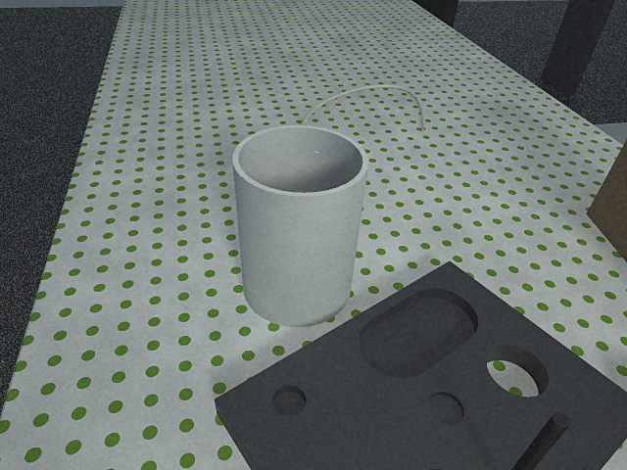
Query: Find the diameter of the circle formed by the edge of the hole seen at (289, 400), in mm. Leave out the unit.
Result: 16
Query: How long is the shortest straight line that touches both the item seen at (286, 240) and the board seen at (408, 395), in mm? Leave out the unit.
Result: 15
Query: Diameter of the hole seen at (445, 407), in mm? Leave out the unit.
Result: 17
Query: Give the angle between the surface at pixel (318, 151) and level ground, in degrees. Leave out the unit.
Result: 90
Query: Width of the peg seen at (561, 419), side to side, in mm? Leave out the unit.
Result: 6
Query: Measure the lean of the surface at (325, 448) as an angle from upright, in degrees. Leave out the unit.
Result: 90
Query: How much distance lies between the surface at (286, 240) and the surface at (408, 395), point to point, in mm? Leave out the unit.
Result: 98
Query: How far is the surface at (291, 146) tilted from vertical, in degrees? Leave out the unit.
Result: 0
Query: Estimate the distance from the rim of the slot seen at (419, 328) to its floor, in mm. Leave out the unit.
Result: 8
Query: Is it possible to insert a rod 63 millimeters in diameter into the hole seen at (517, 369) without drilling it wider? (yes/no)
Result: no
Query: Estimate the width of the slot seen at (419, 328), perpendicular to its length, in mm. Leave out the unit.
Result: 42
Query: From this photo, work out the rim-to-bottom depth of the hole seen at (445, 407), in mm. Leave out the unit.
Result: 3
